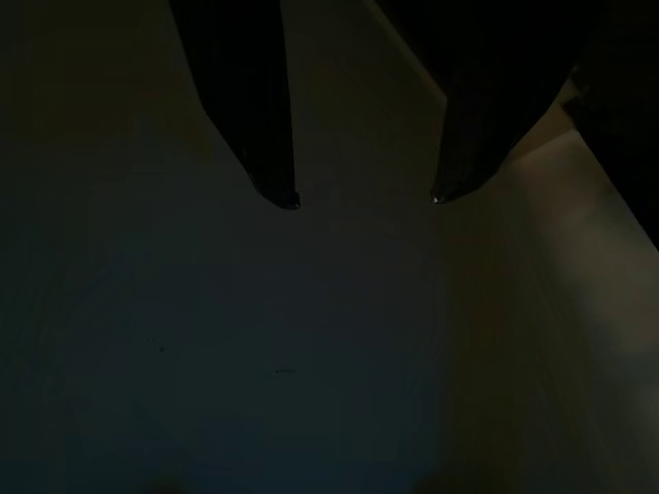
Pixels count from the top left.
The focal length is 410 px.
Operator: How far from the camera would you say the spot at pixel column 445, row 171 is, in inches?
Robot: Maybe 3.9 in.
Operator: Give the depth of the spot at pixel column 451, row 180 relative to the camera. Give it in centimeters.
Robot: 9.8 cm.
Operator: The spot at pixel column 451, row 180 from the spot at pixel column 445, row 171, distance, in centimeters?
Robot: They're about 0.3 cm apart.
